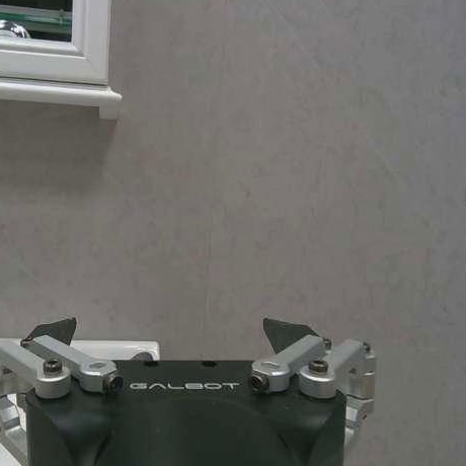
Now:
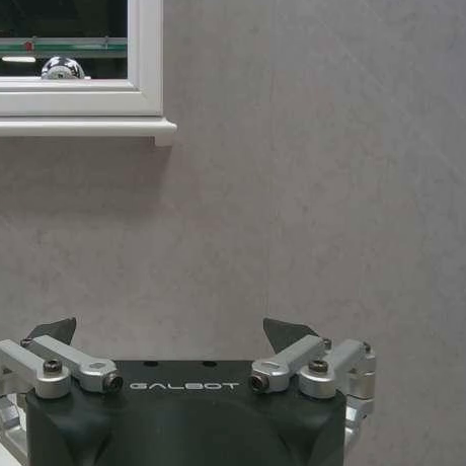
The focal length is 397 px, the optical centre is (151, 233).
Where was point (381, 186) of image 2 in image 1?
[320, 175]
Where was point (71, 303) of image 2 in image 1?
[5, 280]
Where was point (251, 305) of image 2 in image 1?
[191, 287]
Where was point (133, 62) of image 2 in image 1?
[78, 24]
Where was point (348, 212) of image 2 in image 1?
[289, 198]
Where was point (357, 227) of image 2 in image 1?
[295, 213]
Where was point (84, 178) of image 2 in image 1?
[23, 148]
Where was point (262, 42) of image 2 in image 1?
[214, 19]
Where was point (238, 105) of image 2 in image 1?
[187, 83]
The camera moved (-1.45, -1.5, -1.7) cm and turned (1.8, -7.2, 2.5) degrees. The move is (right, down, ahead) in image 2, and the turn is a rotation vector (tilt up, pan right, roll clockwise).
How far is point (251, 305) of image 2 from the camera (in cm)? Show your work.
Match in image 1: (191, 287)
Lens distortion: small
Corrected for the turn = (191, 287) rotated by (-1.8, 7.2, -2.5) degrees = (245, 298)
Disparity in y = 298 - 305 = -7 px, too small to triangulate
Depth ~ 66.3 cm
